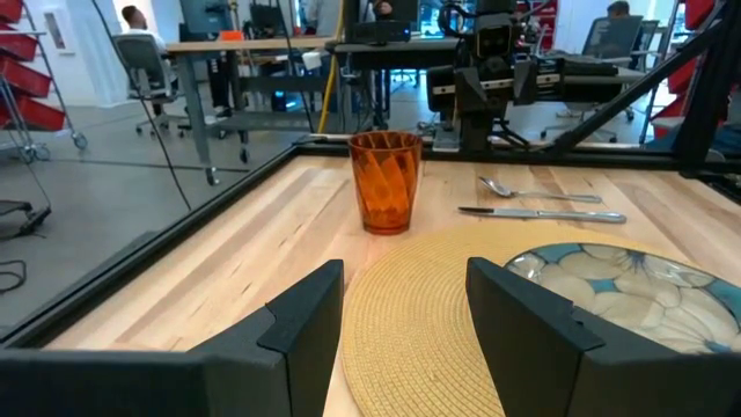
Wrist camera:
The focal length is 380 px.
The faceted translucent orange cup: how long?
Answer: about 13.7 cm
The faceted translucent orange cup width?
Answer: about 7.3 cm
Which is at a greater distance from the camera, the silver knife or the faceted translucent orange cup?
Answer: the silver knife
